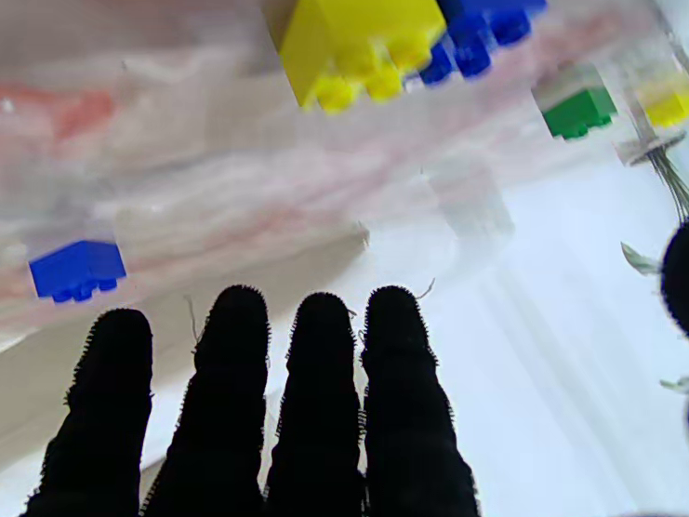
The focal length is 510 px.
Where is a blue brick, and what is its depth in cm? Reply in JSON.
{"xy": [78, 269], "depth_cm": 24.7}
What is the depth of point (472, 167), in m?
0.443
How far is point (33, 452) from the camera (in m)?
0.378
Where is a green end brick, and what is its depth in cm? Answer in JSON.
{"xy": [587, 111], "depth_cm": 32.6}
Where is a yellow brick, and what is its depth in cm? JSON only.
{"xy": [367, 18], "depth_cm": 12.1}
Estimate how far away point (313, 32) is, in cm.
12.5
